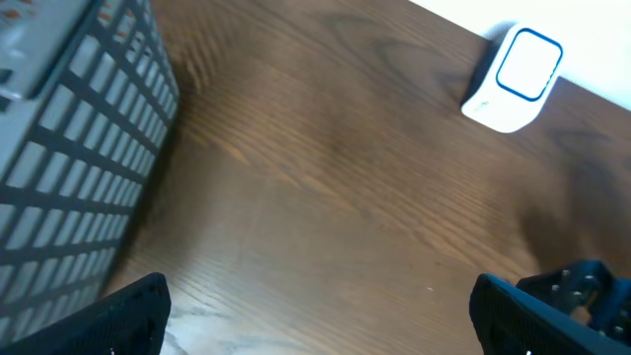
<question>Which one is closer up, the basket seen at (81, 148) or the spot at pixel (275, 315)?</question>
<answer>basket seen at (81, 148)</answer>
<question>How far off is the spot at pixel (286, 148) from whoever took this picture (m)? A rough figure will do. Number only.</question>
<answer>0.44</answer>
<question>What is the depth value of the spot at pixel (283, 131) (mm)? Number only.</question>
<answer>440</answer>
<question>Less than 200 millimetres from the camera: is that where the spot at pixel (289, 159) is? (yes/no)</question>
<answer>No.</answer>
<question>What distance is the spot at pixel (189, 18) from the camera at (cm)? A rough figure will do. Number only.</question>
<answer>45</answer>
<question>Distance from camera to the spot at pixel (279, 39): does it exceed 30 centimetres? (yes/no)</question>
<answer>Yes.</answer>
